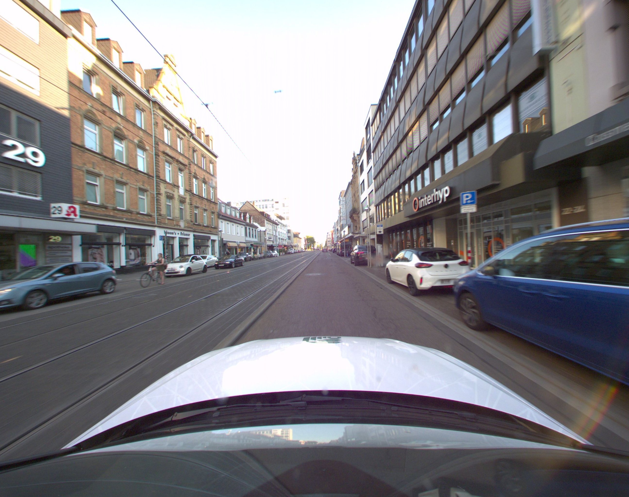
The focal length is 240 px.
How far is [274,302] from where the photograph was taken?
268 inches

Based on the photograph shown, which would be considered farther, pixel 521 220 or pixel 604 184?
pixel 521 220

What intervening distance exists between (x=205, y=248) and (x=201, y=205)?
233 inches

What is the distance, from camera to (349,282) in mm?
10510

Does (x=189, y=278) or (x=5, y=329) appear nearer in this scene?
(x=5, y=329)

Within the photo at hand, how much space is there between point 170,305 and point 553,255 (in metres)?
8.04

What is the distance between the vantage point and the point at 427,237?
18.2 m

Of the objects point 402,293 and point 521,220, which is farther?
point 521,220

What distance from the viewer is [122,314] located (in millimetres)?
5746

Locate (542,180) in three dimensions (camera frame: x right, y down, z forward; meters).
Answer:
(5.81, -1.70, 6.14)

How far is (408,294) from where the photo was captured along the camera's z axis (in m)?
7.46

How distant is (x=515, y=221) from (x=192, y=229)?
30.5 metres

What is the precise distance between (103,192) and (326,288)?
19390 millimetres

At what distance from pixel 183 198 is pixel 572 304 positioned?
31460mm

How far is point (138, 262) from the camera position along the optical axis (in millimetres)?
21340

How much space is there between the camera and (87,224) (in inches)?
581

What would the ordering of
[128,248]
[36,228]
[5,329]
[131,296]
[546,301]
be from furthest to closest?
[128,248], [36,228], [131,296], [5,329], [546,301]

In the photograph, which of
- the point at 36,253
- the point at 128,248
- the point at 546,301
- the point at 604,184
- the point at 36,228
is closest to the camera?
the point at 546,301

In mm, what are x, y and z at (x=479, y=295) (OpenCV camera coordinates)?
(2684, 808, 3944)

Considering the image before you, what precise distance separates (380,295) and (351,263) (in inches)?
601

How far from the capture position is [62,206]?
13.7 meters

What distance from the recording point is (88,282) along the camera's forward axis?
9054mm

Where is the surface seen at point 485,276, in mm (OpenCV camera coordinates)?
(2658, 455, 3750)
